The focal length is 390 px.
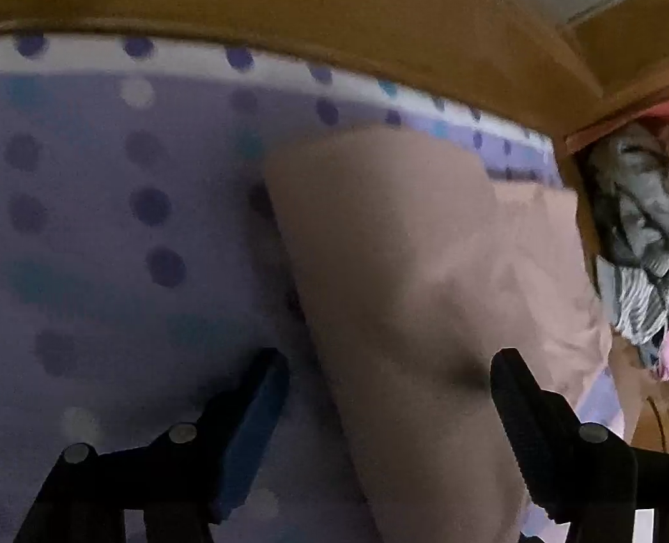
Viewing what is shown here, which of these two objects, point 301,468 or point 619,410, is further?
point 619,410

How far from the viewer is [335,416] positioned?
5.31 inches

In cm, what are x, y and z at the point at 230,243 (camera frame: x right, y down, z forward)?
(-3.5, -0.9, 12.8)

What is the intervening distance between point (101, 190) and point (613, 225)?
0.553m

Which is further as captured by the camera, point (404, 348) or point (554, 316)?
point (554, 316)

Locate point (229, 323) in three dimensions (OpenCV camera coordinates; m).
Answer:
(-0.034, 0.016, 0.121)

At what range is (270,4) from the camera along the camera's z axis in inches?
5.62

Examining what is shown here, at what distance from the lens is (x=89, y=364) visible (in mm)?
91

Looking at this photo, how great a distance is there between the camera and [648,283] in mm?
404

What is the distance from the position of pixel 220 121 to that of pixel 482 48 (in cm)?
19.0

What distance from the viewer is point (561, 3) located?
0.304 metres

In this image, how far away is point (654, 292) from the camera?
1.298 feet

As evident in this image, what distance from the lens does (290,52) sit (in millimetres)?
176

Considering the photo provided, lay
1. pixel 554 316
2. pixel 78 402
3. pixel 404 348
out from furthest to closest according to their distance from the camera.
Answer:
pixel 554 316 > pixel 404 348 > pixel 78 402

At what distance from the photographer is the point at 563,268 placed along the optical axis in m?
0.271

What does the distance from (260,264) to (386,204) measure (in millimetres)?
47

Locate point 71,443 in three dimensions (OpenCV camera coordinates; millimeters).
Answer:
(-73, 46, 82)

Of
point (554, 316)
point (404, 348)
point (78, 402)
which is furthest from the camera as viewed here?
point (554, 316)

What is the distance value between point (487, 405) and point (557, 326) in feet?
0.539

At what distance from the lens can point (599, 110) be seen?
38.3cm

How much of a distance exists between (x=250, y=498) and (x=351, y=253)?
0.083 meters

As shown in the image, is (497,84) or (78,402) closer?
(78,402)

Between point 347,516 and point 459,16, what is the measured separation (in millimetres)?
251
